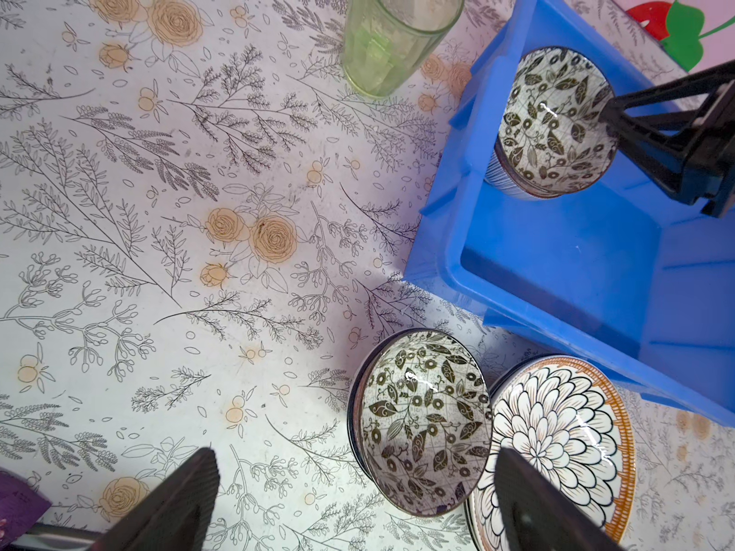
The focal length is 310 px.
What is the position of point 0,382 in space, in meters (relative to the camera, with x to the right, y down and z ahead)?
(-0.248, 0.067, 0.196)

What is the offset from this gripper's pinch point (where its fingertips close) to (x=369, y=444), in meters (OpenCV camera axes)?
(0.005, 0.067, 0.140)

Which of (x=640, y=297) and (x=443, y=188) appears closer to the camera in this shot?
(x=443, y=188)

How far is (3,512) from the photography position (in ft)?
0.590

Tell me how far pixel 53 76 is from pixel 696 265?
65.6cm

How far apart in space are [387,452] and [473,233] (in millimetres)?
216

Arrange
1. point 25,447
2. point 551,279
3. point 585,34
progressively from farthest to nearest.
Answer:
1. point 551,279
2. point 585,34
3. point 25,447

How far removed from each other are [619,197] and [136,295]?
53.9 cm

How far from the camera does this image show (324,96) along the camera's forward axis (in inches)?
11.65

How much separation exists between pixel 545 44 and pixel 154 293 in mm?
385

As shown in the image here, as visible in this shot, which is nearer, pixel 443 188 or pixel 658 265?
pixel 443 188

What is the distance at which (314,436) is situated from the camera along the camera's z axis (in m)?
0.261

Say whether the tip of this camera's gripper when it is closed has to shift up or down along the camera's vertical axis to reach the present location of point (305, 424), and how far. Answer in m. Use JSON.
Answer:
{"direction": "down", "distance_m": 0.066}

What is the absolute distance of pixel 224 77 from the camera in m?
0.267

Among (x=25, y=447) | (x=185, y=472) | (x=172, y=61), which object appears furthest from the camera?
(x=172, y=61)

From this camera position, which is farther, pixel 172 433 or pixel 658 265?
pixel 658 265

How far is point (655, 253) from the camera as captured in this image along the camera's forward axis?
42.4 centimetres

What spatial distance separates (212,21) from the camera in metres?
0.268

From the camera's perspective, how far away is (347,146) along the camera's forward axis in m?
0.299

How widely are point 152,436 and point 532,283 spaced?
0.383m

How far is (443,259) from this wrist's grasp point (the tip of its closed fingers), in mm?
145

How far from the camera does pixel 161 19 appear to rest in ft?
0.836

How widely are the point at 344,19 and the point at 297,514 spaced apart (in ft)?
1.401

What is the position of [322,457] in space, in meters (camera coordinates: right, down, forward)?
(-0.040, 0.149, 0.262)

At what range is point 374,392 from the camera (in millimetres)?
251

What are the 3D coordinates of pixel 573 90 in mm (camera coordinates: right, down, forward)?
(190, -159, 300)

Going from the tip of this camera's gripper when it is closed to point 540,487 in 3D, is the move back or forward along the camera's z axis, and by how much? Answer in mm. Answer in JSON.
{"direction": "back", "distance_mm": 18}
